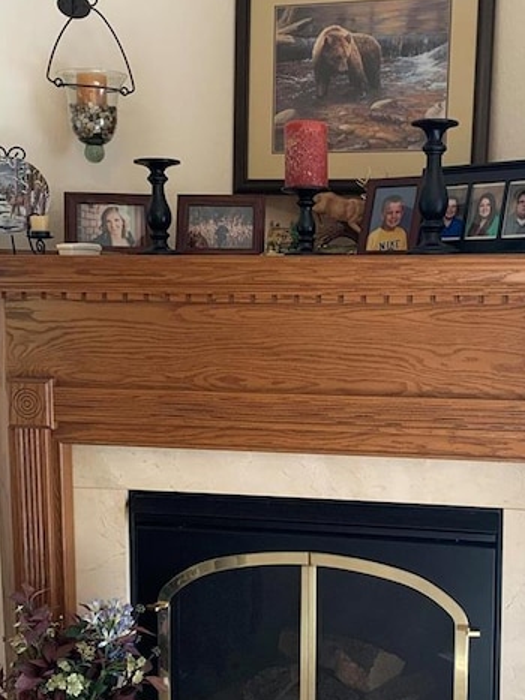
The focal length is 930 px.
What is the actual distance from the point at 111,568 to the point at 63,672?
30 centimetres

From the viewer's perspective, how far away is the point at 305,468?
217cm

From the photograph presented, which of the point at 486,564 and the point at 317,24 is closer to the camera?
the point at 486,564

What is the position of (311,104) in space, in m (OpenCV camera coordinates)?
(0.13, -0.66, 2.55)

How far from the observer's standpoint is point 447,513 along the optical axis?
6.83 ft

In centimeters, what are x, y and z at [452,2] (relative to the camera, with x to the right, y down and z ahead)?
(49, -88, 242)

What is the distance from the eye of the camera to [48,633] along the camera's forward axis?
2152 millimetres

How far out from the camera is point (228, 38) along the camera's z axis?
2591 millimetres

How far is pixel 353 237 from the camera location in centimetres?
244

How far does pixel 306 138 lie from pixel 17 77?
0.78 m

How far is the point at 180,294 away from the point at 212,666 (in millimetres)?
933

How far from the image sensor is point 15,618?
2.34 metres

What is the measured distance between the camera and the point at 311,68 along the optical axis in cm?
255

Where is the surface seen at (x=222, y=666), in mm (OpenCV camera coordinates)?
(-100, 792, 2293)

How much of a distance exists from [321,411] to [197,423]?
0.98ft

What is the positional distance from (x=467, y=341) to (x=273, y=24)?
43.3 inches

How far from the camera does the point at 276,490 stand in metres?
2.20

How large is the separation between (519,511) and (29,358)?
121 cm

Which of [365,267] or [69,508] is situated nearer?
[365,267]

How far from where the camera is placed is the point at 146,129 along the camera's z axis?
251 centimetres

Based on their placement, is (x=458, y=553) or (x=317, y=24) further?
(x=317, y=24)
